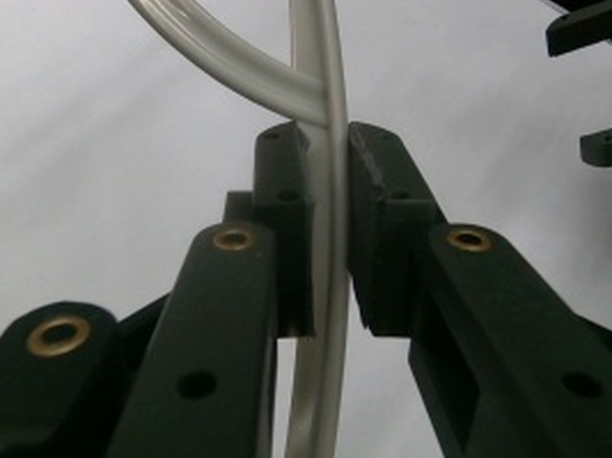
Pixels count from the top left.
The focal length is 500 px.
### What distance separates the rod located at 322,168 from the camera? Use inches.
Roughly 4.1 inches from the viewpoint.

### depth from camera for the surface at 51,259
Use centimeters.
Somewhere near 26.5 centimeters.

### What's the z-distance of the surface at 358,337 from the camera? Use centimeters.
Around 28.3 centimeters.

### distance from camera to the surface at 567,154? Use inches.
14.7 inches.

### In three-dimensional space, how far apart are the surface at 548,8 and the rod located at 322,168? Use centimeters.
roughly 45.1 centimeters

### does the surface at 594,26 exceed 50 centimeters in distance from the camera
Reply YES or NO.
NO.

